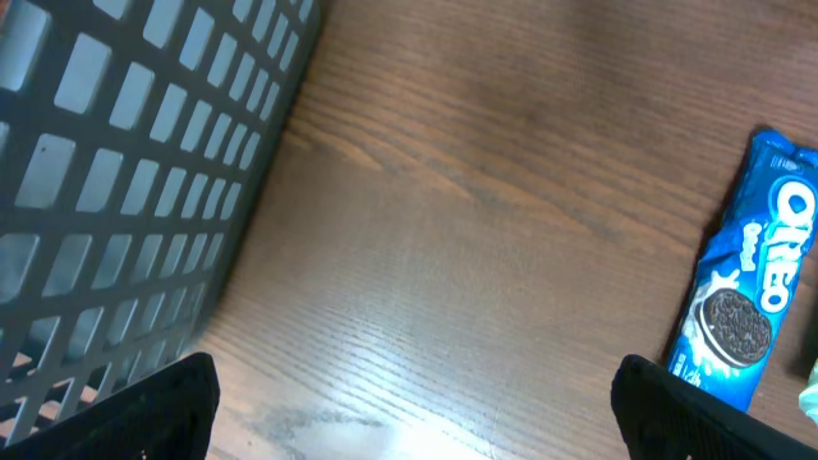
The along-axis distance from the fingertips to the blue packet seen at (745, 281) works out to 14.9 cm.
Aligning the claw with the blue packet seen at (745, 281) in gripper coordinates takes 21.1 cm right and 7.2 cm down.
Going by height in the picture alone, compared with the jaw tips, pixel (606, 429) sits lower.
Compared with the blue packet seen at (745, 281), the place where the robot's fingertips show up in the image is lower.
